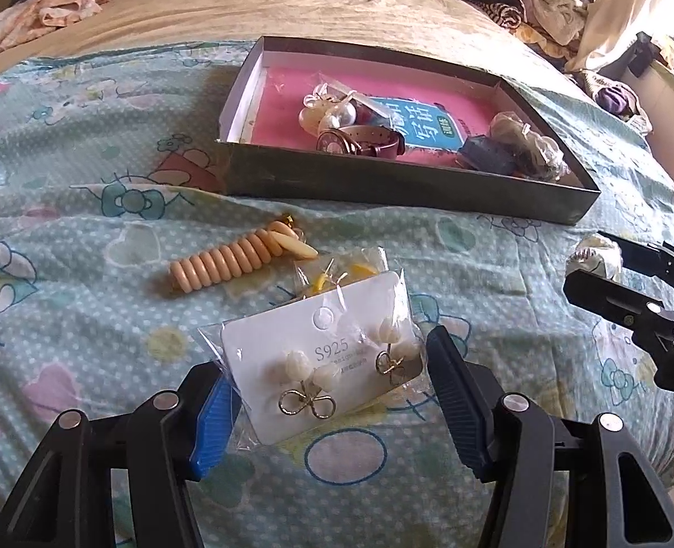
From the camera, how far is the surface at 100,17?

48.2 centimeters

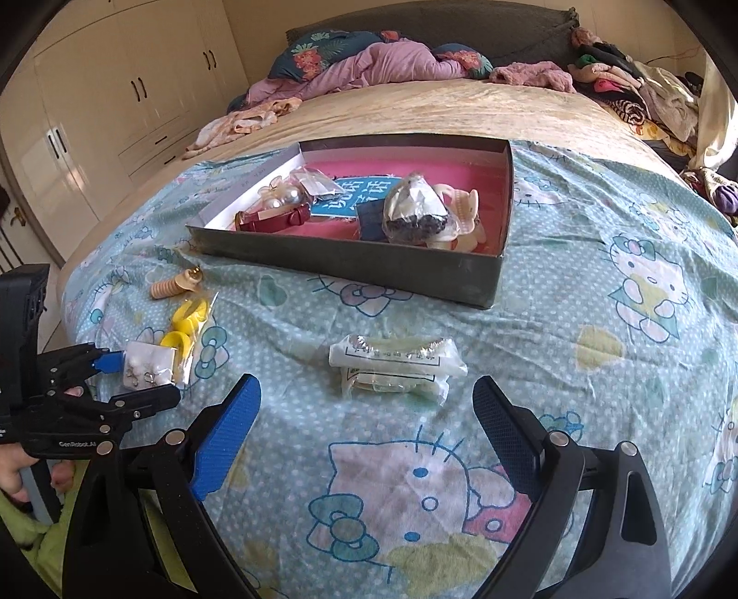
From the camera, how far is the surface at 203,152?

86.6 centimeters

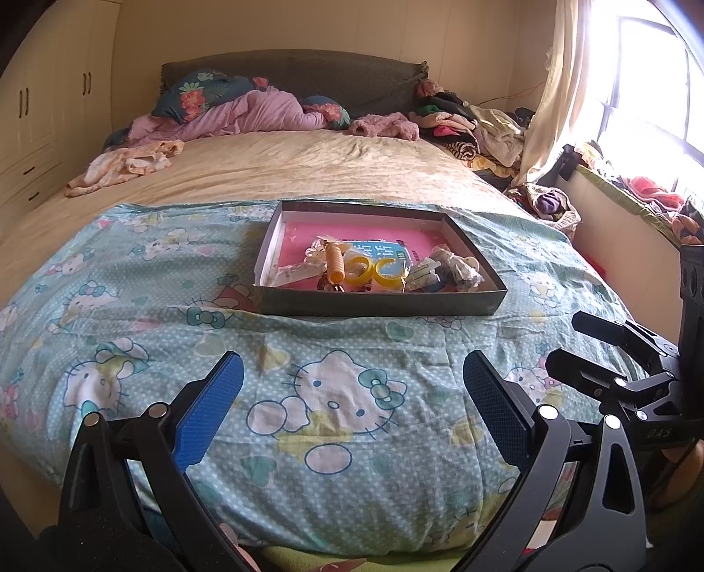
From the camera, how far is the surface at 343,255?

32.4 centimeters

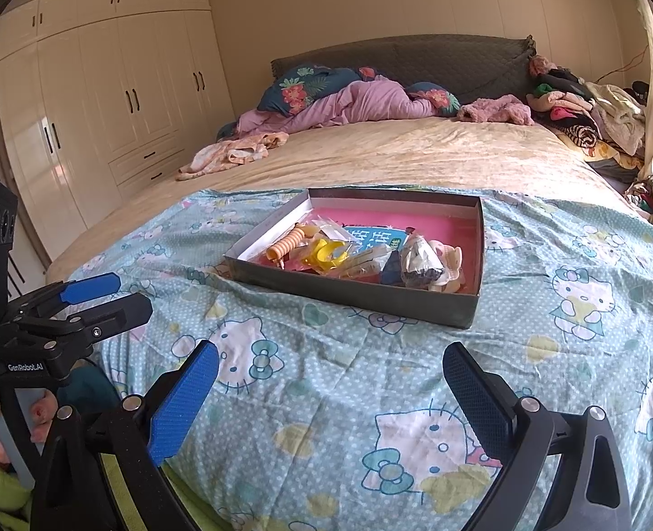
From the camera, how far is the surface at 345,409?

19.3 centimeters

